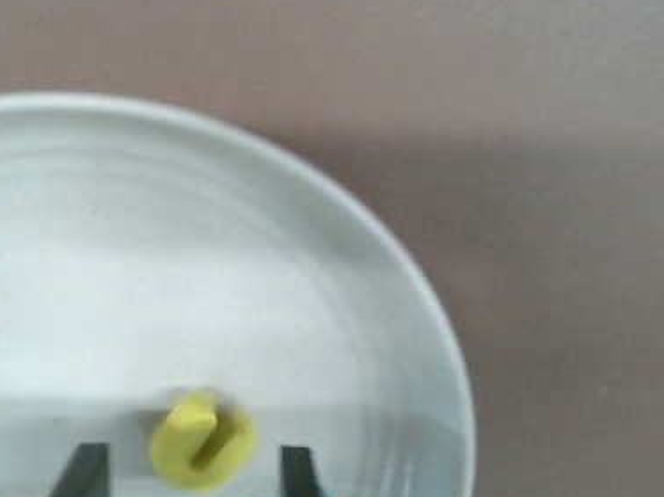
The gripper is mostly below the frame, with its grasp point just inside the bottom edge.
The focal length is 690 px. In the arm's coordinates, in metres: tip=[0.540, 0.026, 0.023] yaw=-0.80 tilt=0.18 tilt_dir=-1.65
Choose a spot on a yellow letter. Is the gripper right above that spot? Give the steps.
Yellow letter: at (201, 442)
Going straight down, the gripper lands at: (192, 450)
Gap right in the image: about 0.003 m
Gap up in the image: about 0.001 m
Image right, in the arm's axes = (cos(yaw), sin(yaw)) = (cos(-0.80), sin(-0.80)) = (0.697, -0.717)
Image up, in the arm's axes = (-sin(yaw), cos(yaw)) = (0.717, 0.697)
Move = gap right * image right + gap up * image up = 0.003 * (0.697, -0.717) + 0.001 * (0.717, 0.697) = (0.003, -0.001) m
Target = tip + move = (0.540, 0.026) + (0.003, -0.001) = (0.543, 0.025) m
Distance to move = sqrt(0.003^2 + (-0.001)^2) = 0.003 m
Lined up (within 0.02 m)? 0.003 < 0.02, so yes
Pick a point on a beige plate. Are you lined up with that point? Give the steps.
Beige plate: at (416, 323)
Going straight down, the gripper lands at: (192, 450)
Gap right in the image: about 0.055 m
Gap up in the image: about 0.035 m
Image right, in the arm's axes = (cos(yaw), sin(yaw)) = (cos(-0.80), sin(-0.80)) = (0.697, -0.717)
Image up, in the arm's axes = (-sin(yaw), cos(yaw)) = (0.717, 0.697)
Move = gap right * image right + gap up * image up = 0.055 * (0.697, -0.717) + 0.035 * (0.717, 0.697) = (0.063, -0.015) m
Target = tip + move = (0.540, 0.026) + (0.063, -0.015) = (0.603, 0.011) m
Distance to move = sqrt(0.063^2 + (-0.015)^2) = 0.065 m
Lined up (within 0.02 m)? 0.065 >= 0.02, so no
